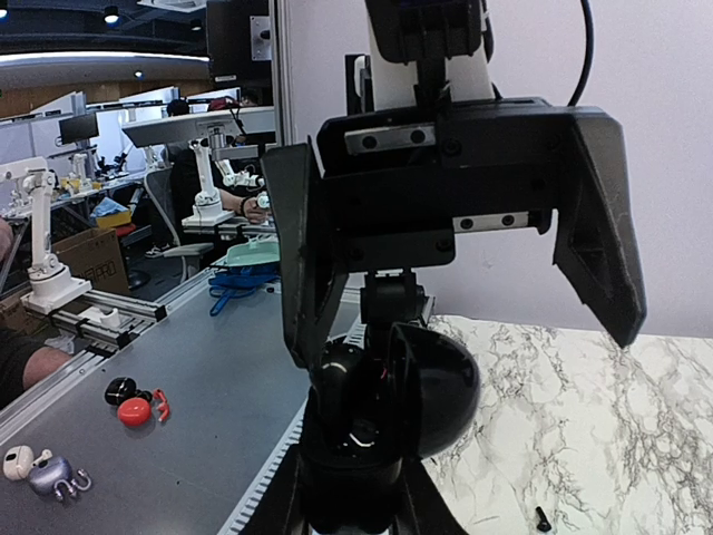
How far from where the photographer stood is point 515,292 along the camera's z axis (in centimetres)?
70.2

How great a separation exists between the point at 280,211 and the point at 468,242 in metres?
0.631

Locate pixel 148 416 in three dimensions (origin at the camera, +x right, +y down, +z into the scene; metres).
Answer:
(-0.269, 0.206, 0.448)

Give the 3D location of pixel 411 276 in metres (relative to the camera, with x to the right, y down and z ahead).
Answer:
(0.086, 0.016, 0.503)

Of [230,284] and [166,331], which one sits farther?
[230,284]

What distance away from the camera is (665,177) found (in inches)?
20.65

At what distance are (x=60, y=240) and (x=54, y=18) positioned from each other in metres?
2.870

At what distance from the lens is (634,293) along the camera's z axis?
83mm

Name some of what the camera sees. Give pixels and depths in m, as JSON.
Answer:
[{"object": "earbud", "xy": [544, 516], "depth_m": 0.292}]

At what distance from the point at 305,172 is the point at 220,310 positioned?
66.8 cm

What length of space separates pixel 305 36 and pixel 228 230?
77.3 centimetres

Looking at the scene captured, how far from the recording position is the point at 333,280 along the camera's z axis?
0.150 m

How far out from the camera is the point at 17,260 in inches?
82.11

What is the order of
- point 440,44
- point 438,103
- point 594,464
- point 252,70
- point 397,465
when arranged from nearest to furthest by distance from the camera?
point 397,465
point 440,44
point 438,103
point 594,464
point 252,70

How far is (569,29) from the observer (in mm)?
497

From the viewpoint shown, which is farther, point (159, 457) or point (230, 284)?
point (230, 284)

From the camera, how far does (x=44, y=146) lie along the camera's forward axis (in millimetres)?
2550

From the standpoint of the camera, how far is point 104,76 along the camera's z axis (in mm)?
3687
